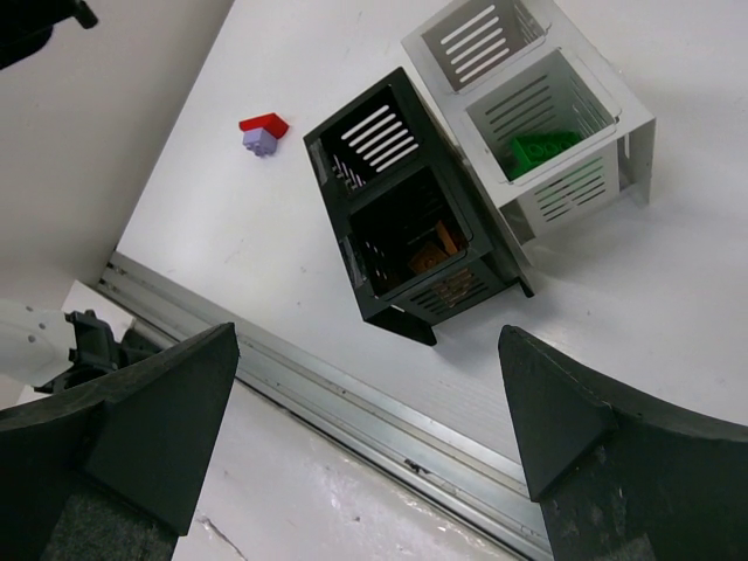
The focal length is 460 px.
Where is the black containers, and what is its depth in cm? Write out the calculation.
Position in the image: (392, 187)
Edge pixels: (340, 250), (469, 179)
Apparent size = √((469 - 340)² + (250 - 179)²) = 147 px
Actual size ≈ 11.0 cm
Distance from the camera = focal length · actual size / apparent size = 460 · 11.0 / 147 = 34.4 cm
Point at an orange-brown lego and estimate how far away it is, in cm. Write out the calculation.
Position in the image: (430, 251)
Edge pixels: (415, 272), (439, 248)
Apparent size = √((439 - 415)² + (272 - 248)²) = 34 px
Actual size ≈ 3.1 cm
Distance from the camera = focal length · actual size / apparent size = 460 · 3.1 / 34 = 41.9 cm
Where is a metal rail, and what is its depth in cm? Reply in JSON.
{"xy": [351, 403], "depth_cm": 46.7}
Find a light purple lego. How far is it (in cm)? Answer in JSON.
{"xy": [260, 142], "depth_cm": 59.5}
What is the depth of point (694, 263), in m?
0.35
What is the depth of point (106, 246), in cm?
78.0
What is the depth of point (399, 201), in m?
0.36
